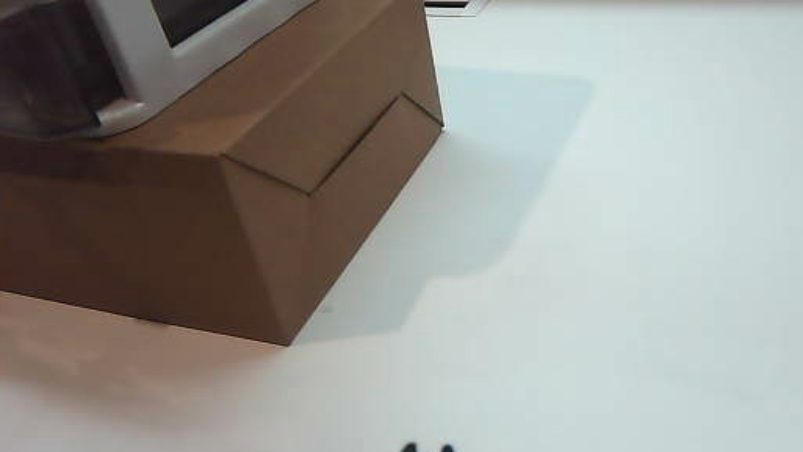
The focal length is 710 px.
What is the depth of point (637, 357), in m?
0.265
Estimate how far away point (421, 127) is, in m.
0.383
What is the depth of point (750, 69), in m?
0.436
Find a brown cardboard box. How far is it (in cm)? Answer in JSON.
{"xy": [215, 216], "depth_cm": 25.4}
